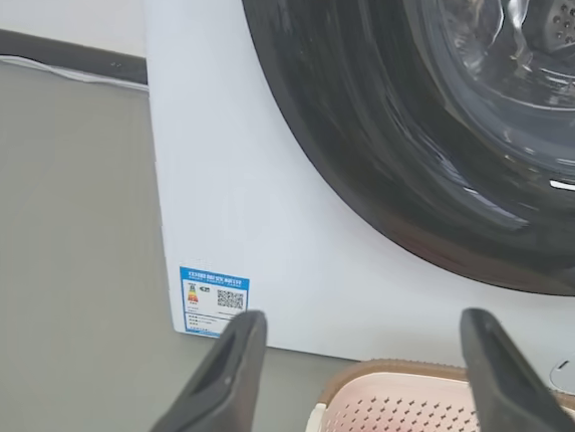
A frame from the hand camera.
- Along the viewing direction, how far away is the laundry basket at column 382, row 408?
- Roughly 430 mm
- Depth check: which is nearer the camera, the point at column 28, row 109 or the point at column 496, row 70?
- The point at column 496, row 70
- Where along the depth axis is the point at column 335, row 303, counting from the camera?
- Roughly 488 mm
